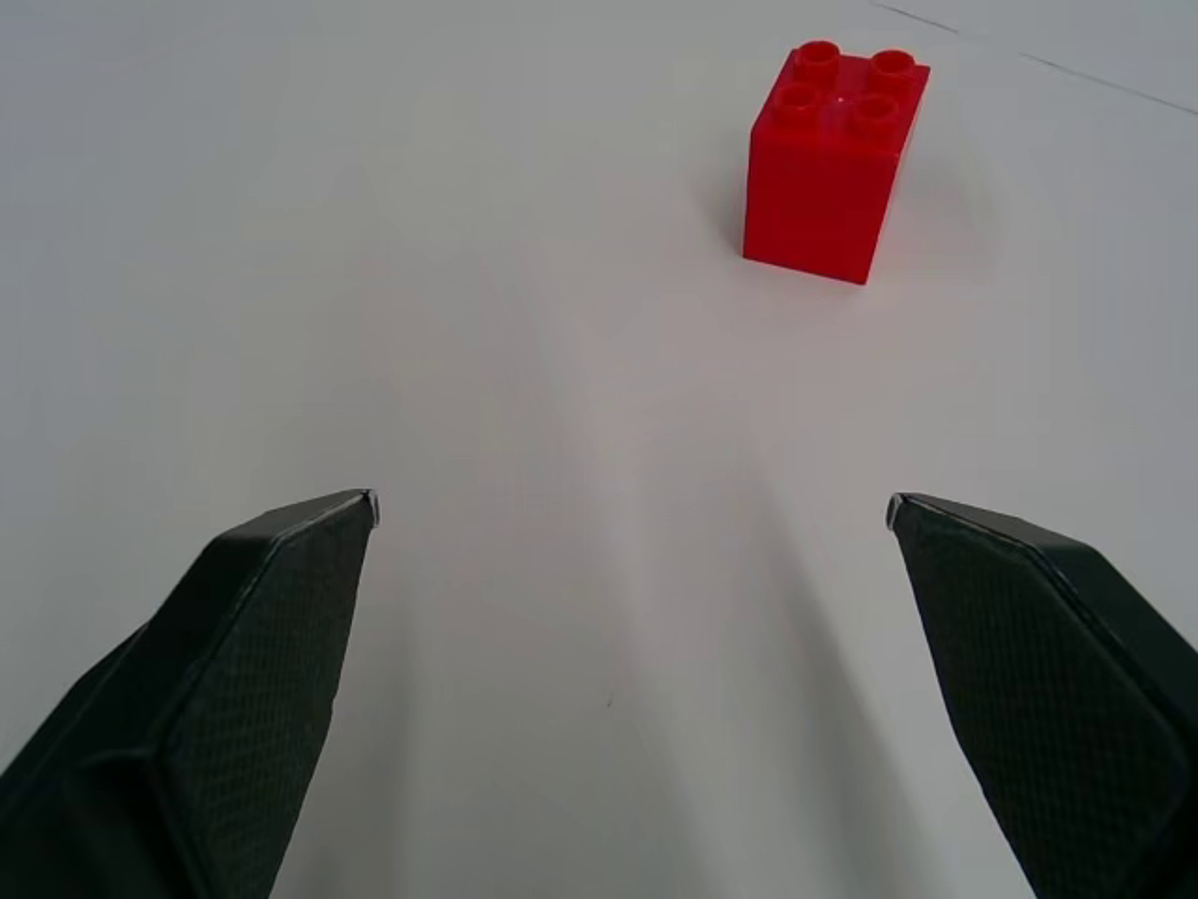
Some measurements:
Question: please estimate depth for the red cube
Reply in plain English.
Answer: The red cube is at a depth of 15.7 cm.

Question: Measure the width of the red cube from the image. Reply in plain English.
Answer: A grasp on the red cube requires a jaw opening of about 3.2 cm.

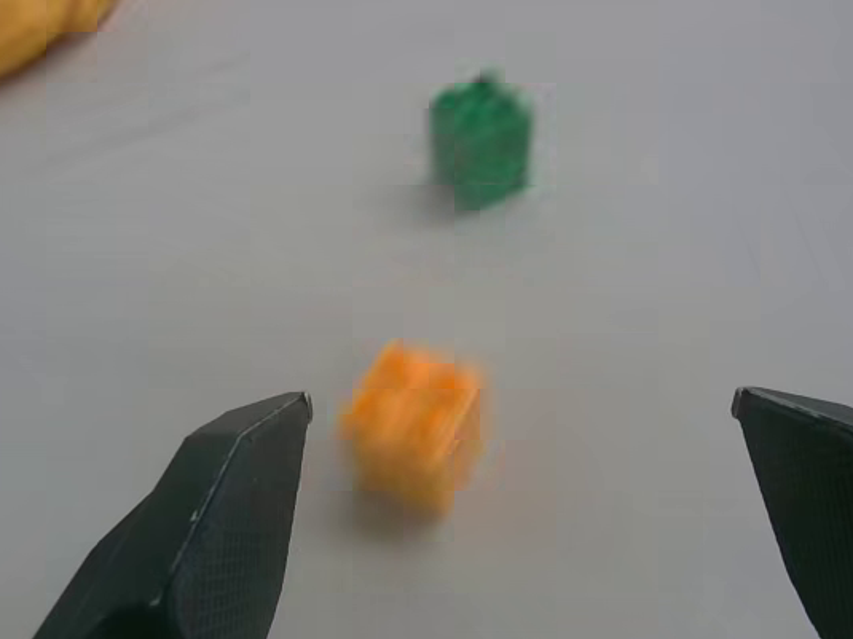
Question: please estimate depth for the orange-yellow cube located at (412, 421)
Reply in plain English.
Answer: The orange-yellow cube located at (412, 421) is at a depth of 17.2 cm.

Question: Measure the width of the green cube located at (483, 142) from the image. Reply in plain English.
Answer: A grasp on the green cube located at (483, 142) requires a jaw opening of about 4.4 cm.

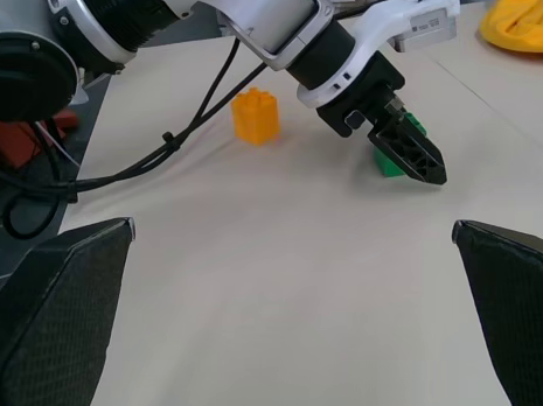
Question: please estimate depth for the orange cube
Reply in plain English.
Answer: The orange cube is at a depth of 40.2 cm.

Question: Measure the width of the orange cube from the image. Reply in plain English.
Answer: A grasp on the orange cube requires a jaw opening of about 4.1 cm.

